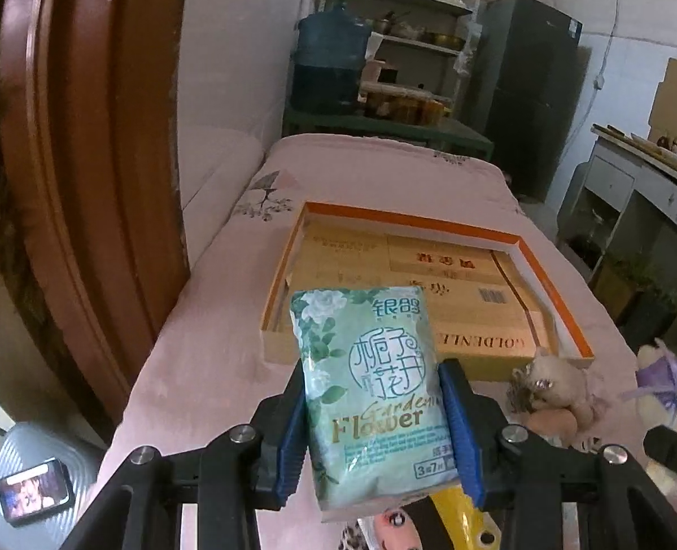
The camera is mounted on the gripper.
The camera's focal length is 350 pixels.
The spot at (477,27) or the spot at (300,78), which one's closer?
the spot at (300,78)
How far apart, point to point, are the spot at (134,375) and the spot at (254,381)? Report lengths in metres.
0.165 meters
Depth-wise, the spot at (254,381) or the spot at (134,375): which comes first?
the spot at (254,381)
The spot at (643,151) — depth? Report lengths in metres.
0.928 meters
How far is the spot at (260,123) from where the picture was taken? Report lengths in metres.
0.690 meters
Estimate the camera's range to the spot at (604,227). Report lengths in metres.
1.317 meters
